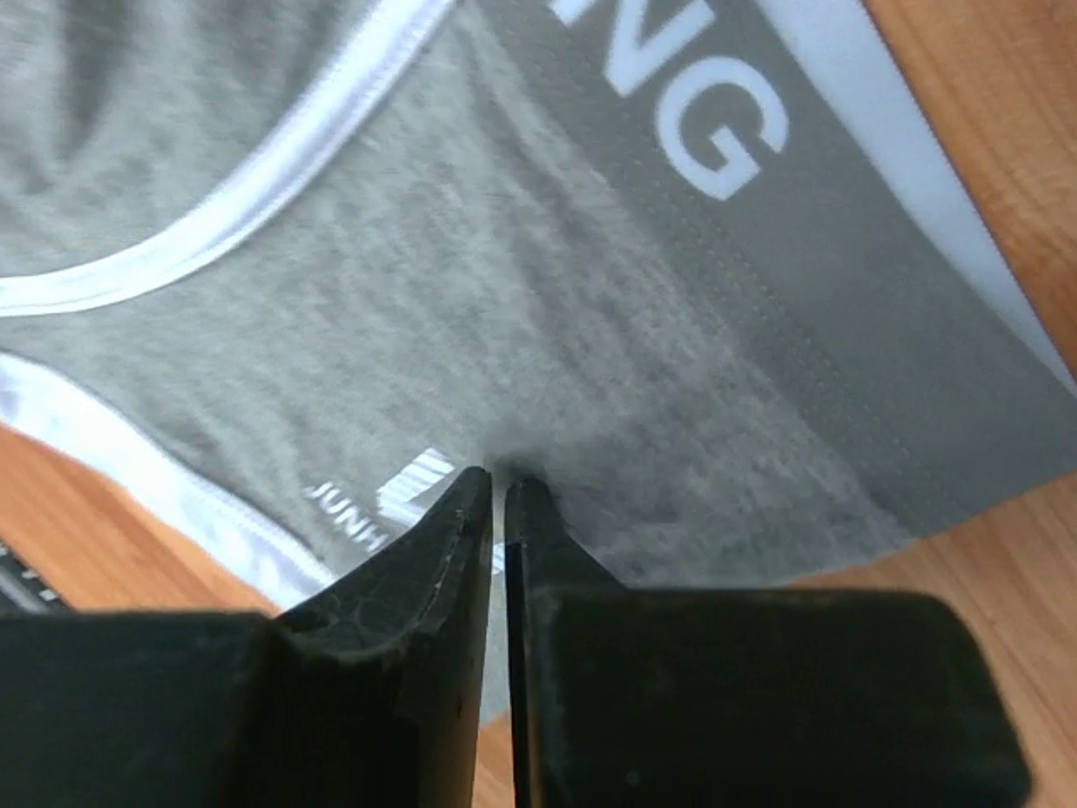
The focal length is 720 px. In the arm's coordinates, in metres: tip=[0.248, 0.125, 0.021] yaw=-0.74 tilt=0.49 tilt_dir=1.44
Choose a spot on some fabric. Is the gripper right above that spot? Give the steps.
Fabric: at (342, 248)
Where the gripper would land: (504, 476)
Gap right in the picture ≈ -0.030 m
Gap up in the picture ≈ 0.047 m
Picture right, in the arm's axes = (cos(yaw), sin(yaw)) = (cos(-0.74), sin(-0.74)) = (0.738, -0.674)
Picture up, in the arm's axes = (-sin(yaw), cos(yaw)) = (0.674, 0.738)
Move = gap right × picture right + gap up × picture up = -0.030 × (0.738, -0.674) + 0.047 × (0.674, 0.738) = (0.010, 0.055) m
Goal = tip + move = (0.248, 0.125) + (0.010, 0.055) = (0.258, 0.180) m
Distance to move = √(0.010² + 0.055²) = 0.056 m
Lined up (within 0.02 m)? 0.056 ≥ 0.02, so no
